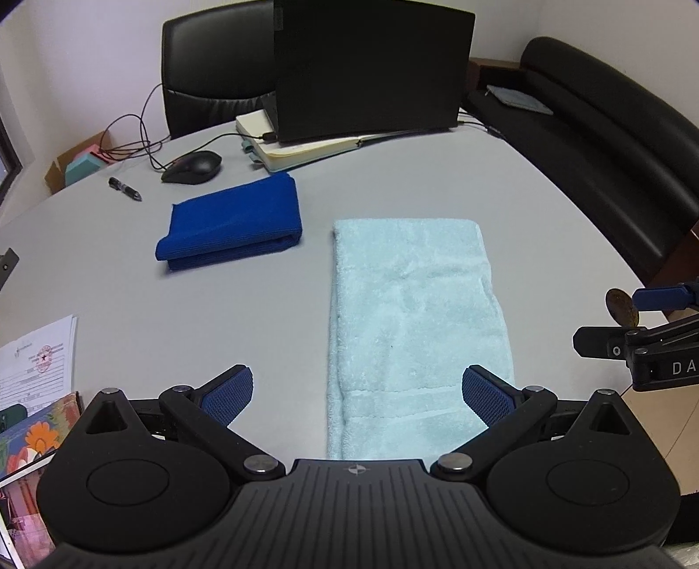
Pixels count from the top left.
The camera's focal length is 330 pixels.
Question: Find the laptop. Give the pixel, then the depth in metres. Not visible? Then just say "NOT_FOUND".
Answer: (373, 69), 0.397 meters

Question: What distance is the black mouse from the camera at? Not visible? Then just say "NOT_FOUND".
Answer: about 0.432 meters

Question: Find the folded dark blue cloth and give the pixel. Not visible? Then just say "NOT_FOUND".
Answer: (232, 224)

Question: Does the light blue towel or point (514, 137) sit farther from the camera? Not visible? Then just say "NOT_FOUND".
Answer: point (514, 137)

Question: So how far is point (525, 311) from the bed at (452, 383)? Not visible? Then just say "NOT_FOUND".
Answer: NOT_FOUND

